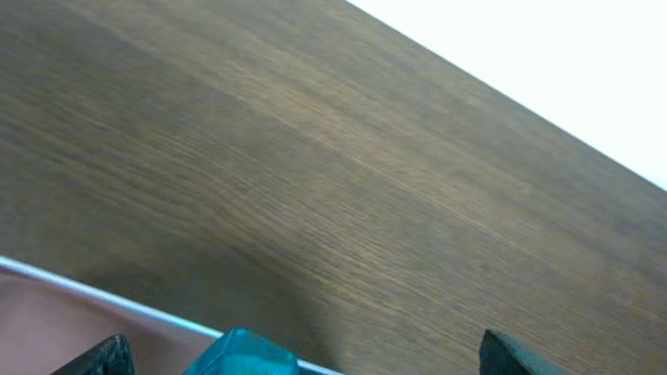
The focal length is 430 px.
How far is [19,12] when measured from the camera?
26.3 centimetres

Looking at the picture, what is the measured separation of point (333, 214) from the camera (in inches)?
11.63

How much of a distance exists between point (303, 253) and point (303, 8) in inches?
8.23

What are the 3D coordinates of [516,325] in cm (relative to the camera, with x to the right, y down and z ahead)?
(13.1, 10.0, 31.8)

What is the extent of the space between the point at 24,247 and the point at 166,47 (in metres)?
0.16

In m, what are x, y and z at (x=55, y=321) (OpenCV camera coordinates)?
(-0.143, 0.069, 0.205)

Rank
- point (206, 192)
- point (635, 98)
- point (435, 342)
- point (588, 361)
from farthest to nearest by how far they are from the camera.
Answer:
point (635, 98) → point (588, 361) → point (435, 342) → point (206, 192)

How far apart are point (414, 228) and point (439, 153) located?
74 mm

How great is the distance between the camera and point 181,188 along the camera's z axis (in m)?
0.26

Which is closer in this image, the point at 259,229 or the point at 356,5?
the point at 259,229

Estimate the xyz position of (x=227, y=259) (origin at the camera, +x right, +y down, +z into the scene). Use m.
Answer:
(-0.064, 0.043, 0.255)

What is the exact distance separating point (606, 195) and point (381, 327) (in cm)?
27.1

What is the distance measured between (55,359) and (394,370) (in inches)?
7.56

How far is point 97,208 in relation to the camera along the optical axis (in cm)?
23.6

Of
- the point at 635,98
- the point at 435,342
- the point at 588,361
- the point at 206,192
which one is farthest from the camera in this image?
the point at 635,98

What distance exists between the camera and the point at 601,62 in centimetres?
36.5

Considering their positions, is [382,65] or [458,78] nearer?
[382,65]

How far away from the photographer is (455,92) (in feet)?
1.28

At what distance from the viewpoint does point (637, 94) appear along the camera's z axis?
378 millimetres

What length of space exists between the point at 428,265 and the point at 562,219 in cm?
14.8

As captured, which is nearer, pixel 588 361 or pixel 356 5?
pixel 588 361

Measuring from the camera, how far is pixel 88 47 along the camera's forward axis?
0.27m

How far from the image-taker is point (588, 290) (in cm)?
35.9
